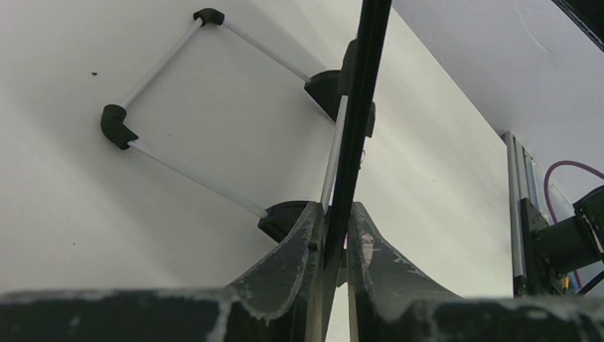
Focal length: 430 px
farther of the spot at 228,129 and the spot at 558,190 = The spot at 558,190
the spot at 228,129–the spot at 50,284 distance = 14.0 cm
the spot at 121,169 distance from lens = 22.4 cm
